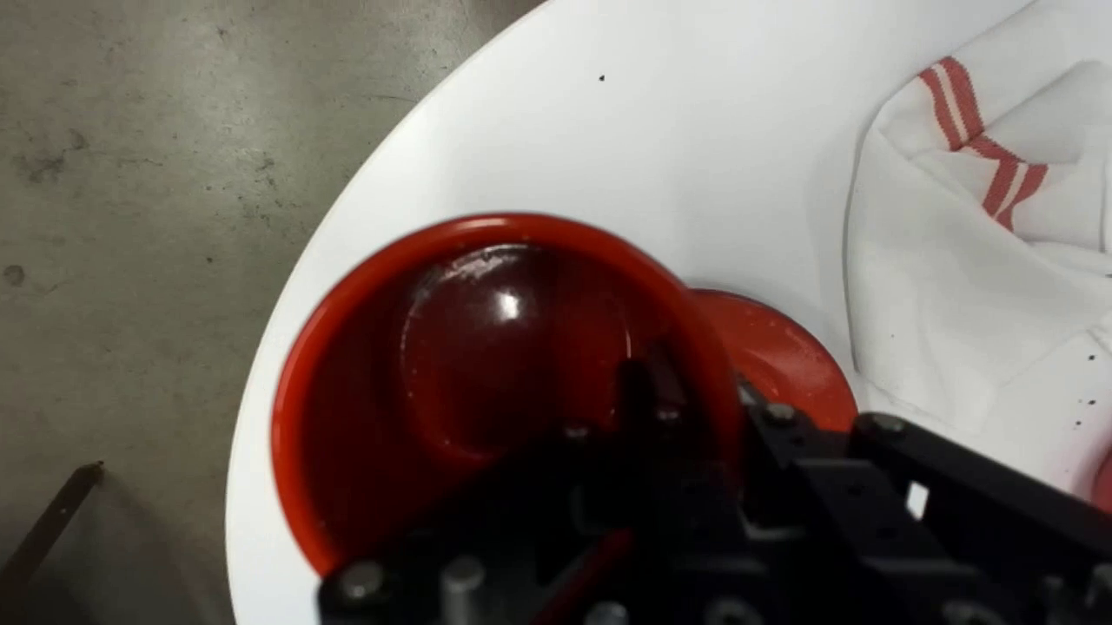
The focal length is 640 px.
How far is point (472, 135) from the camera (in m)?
0.380
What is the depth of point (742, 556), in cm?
8.4
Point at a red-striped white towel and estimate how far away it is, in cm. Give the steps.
Pixel: (978, 241)
Edges: (979, 37), (979, 429)
Apparent size = 429 - 37 = 392 px
Real size ≈ 24.8 cm
Depth = focal length · real size / apparent size = 640 · 24.8 / 392 = 40.5 cm
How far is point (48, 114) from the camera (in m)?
1.047
